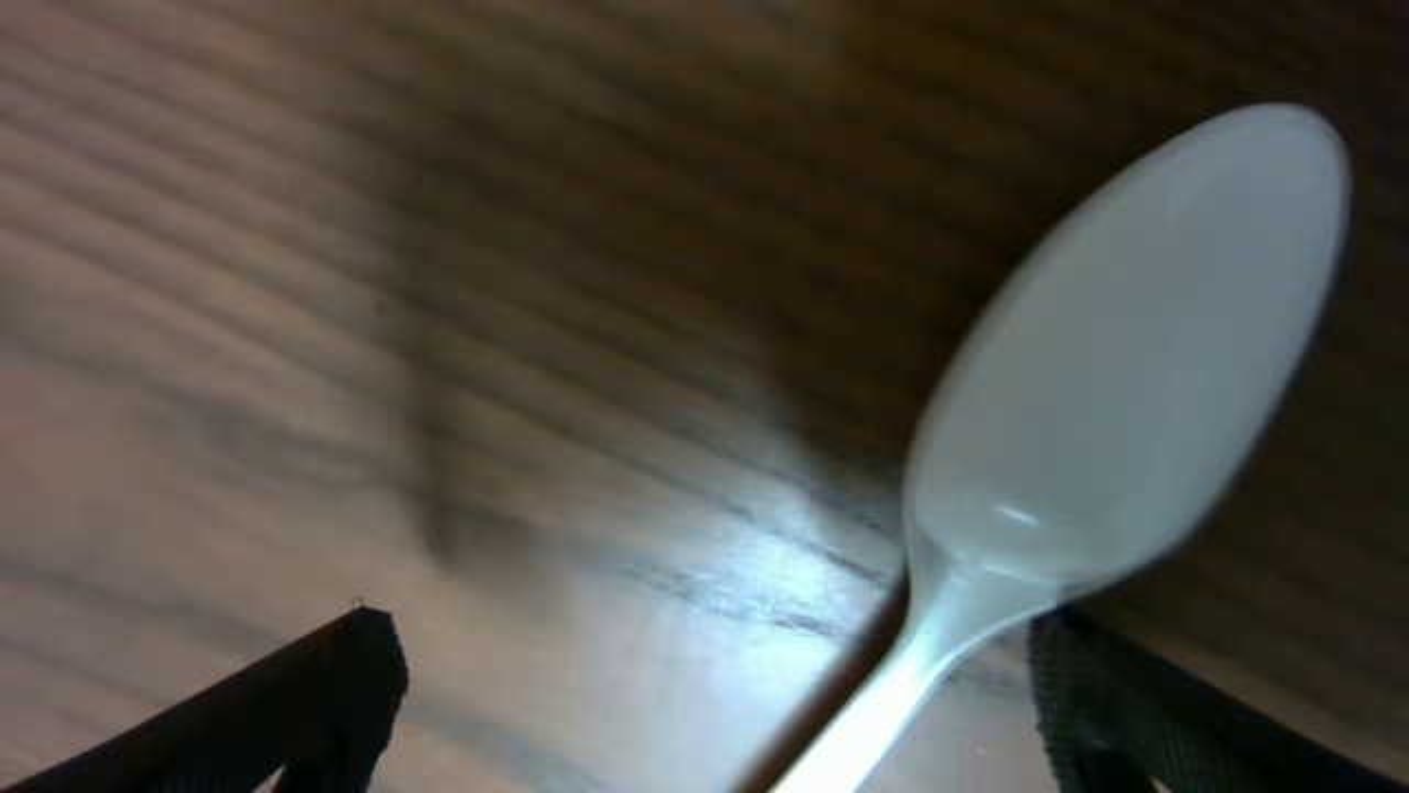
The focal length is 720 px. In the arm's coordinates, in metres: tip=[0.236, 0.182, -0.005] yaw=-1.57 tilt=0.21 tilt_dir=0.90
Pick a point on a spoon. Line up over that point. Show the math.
Spoon: at (1097, 410)
Going straight down, the gripper lands at: (714, 611)
Offset right in the image ≈ 0.047 m
Offset up in the image ≈ 0.034 m
Image right, in the arm's axes = (cos(yaw), sin(yaw)) = (cos(-1.57), sin(-1.57)) = (0.001, -1.000)
Image up, in the arm's axes = (-sin(yaw), cos(yaw)) = (1.000, 0.001)
Move = offset right × image right + offset up × image up = 0.047 × (0.001, -1.000) + 0.034 × (1.000, 0.001) = (0.034, -0.047) m
Goal = tip + move = (0.236, 0.182) + (0.034, -0.047) = (0.270, 0.135) m
Distance to move = √(0.034² + (-0.047)²) = 0.058 m
Lined up already (within 0.02 m)? 0.058 ≥ 0.02, so no
